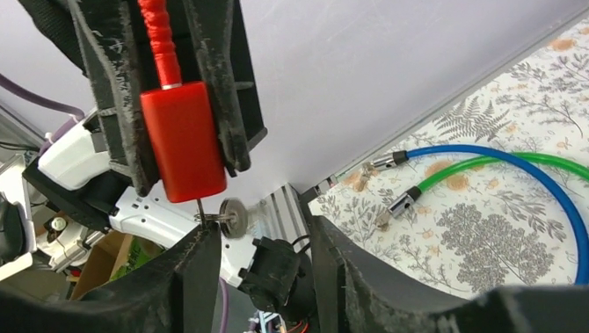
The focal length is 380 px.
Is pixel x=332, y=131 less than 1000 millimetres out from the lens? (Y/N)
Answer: Y.
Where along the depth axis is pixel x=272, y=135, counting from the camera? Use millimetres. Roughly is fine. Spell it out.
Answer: Seven hundred seventy-eight millimetres.
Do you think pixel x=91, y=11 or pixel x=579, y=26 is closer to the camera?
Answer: Pixel x=91, y=11.
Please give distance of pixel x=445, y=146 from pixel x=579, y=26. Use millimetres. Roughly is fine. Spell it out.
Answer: Three hundred ten millimetres.
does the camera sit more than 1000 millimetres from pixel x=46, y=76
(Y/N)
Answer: N.
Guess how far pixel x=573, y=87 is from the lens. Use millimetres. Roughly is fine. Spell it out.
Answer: Five hundred ninety-nine millimetres.
